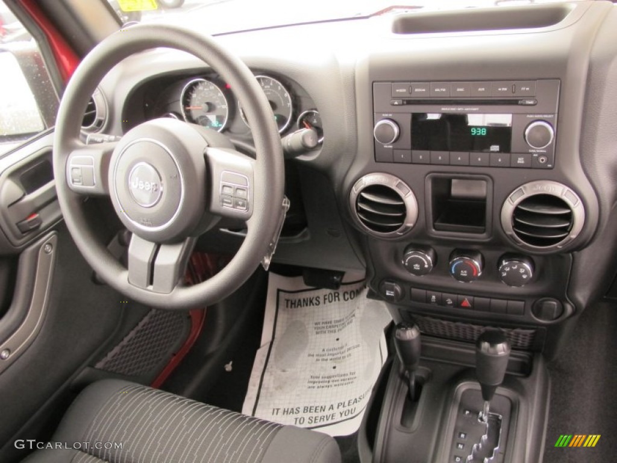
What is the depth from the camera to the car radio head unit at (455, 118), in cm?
78.7
